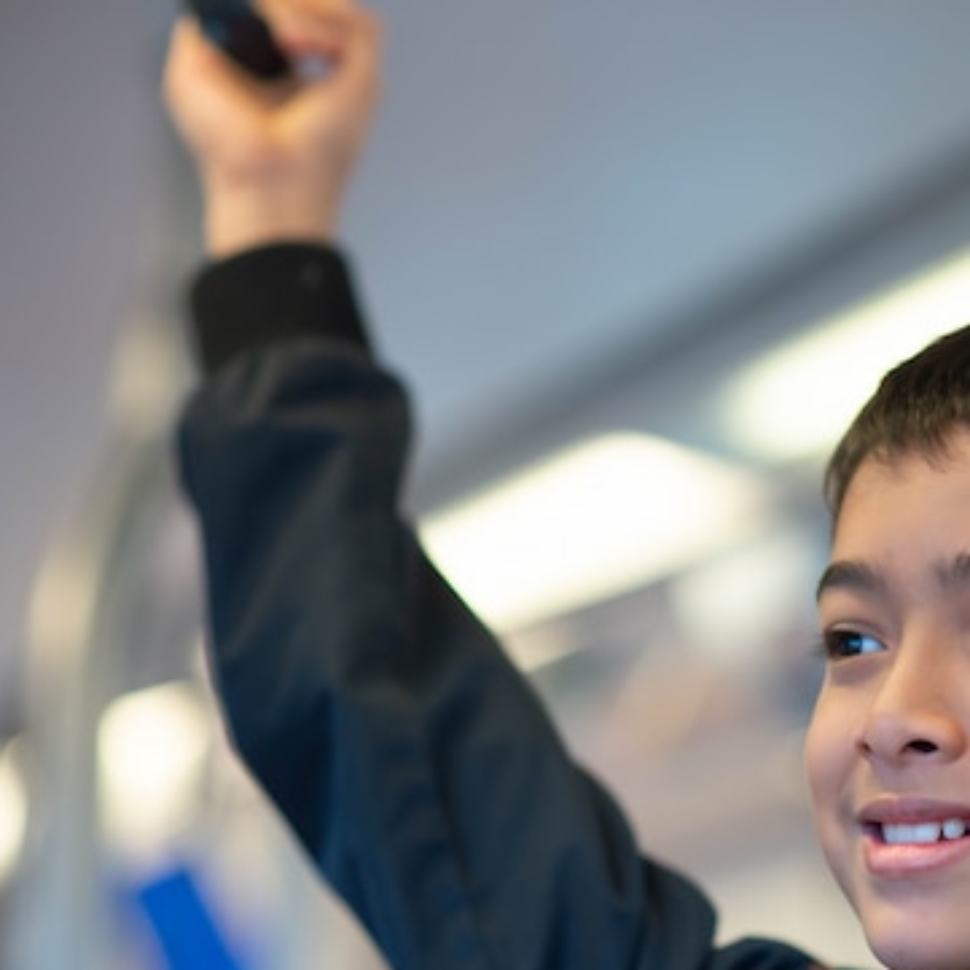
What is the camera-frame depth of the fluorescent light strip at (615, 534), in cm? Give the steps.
Edges: (468, 603), (754, 473)
Real size parallel to the image plane ≈ 16.6 cm
Apparent size = √((754 - 468)² + (603 - 473)²) = 314 px
Focal length ≈ 3970 px
Distance from the camera = focal length × real size / apparent size = 3970 × 16.6 / 314 = 209.9 cm
